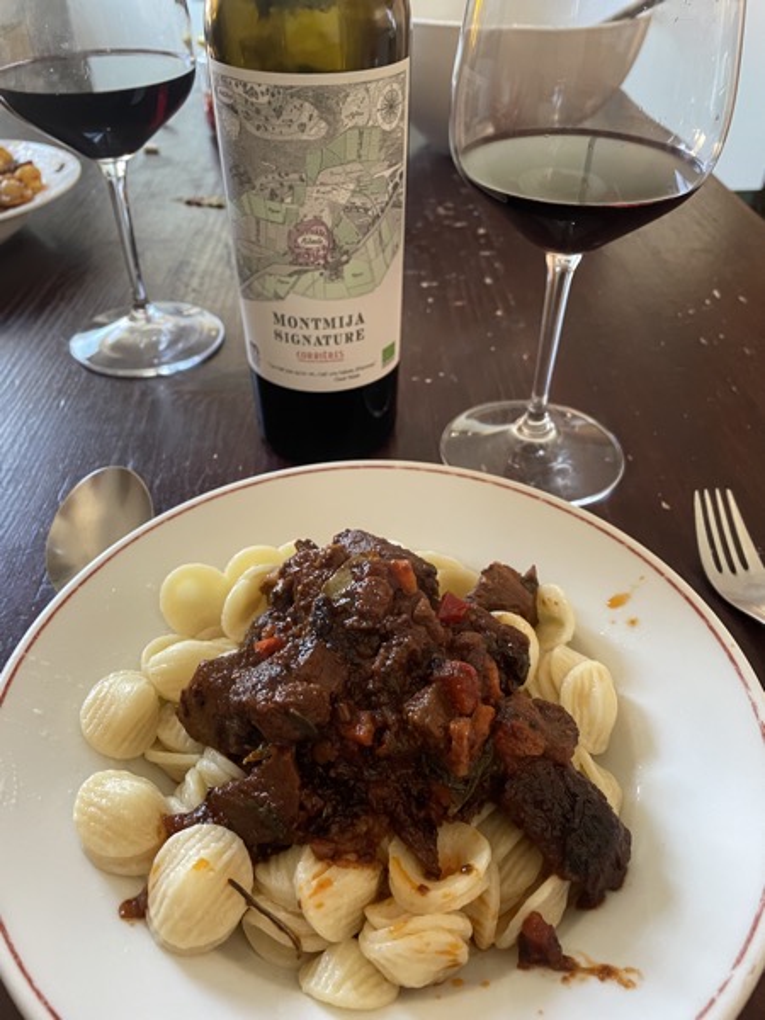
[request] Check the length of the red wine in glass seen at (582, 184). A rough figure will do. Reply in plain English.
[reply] About 9 centimeters.
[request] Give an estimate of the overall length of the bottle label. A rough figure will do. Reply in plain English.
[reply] 12 centimeters or so.
